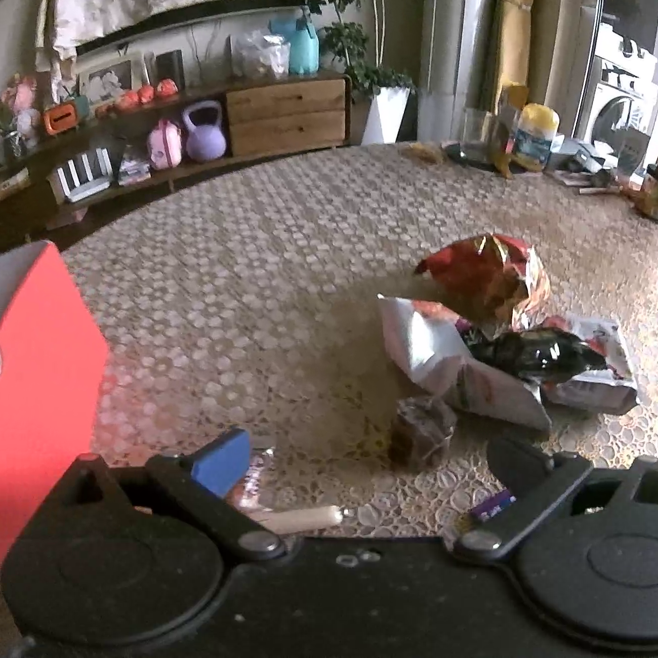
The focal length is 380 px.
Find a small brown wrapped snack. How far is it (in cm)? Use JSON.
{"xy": [423, 430], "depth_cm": 18.5}
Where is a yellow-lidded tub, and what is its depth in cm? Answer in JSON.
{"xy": [534, 134], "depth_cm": 47.5}
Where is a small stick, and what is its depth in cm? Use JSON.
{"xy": [299, 519], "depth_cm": 17.4}
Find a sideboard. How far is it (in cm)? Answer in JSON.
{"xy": [284, 114], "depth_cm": 128.9}
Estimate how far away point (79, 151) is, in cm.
111.1
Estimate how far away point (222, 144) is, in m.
1.299
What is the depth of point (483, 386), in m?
0.195
